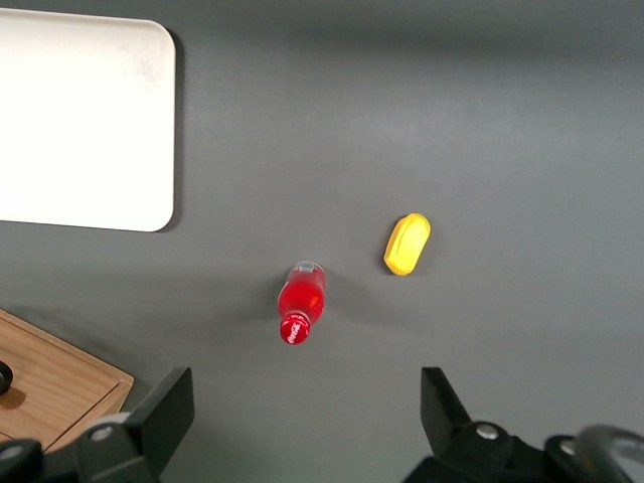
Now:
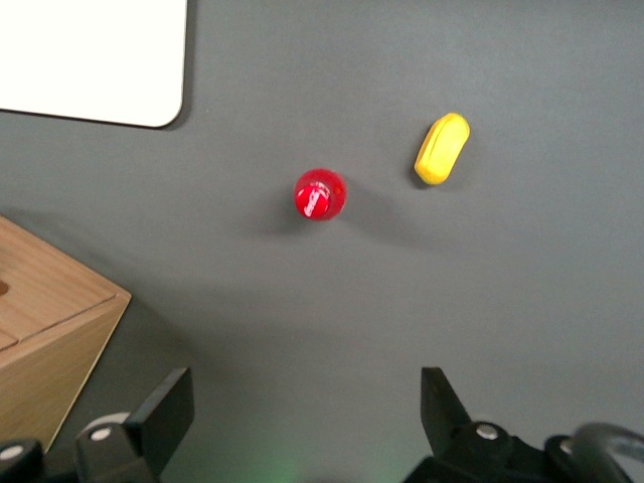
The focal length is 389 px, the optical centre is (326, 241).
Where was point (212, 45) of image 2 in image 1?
[199, 159]
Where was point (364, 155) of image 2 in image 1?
[339, 248]
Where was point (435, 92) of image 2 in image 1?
[398, 192]
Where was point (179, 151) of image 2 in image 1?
[173, 251]
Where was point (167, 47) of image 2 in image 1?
[158, 162]
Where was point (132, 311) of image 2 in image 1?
[134, 393]
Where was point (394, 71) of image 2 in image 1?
[362, 176]
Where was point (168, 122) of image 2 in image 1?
[161, 227]
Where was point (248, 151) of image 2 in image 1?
[235, 248]
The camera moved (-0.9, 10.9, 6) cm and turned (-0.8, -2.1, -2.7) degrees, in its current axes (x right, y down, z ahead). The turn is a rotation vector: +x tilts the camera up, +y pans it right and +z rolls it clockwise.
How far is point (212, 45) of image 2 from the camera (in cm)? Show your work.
Same point in image 1: (199, 159)
Lens distortion: small
Without the rotation = (199, 159) rotated by (0.8, 2.1, 2.7) degrees = (218, 149)
Parallax in y = 149 − 45 = 104 px
Pixels from centre = 149 − 241 = -92 px
Depth = (focal length × move down − pixels from centre × move ahead) / parallax = (389 × 10.9 − (-92) × 6) / 104 = (4240.1 − (-552)) / 104 = 4792.1 / 104 = 46.1 cm
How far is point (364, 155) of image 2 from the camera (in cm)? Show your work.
Same point in image 1: (339, 248)
Lens distortion: small
Without the rotation = (339, 248) rotated by (0.8, 2.1, 2.7) degrees = (353, 244)
Parallax in y = 244 − 155 = 89 px
Pixels from centre = 244 − 241 = 3 px
Depth = (focal length × move down − pixels from centre × move ahead) / parallax = (389 × 10.9 − 3 × 6) / 89 = (4240.1 − 18) / 89 = 4222.1 / 89 = 47.4 cm
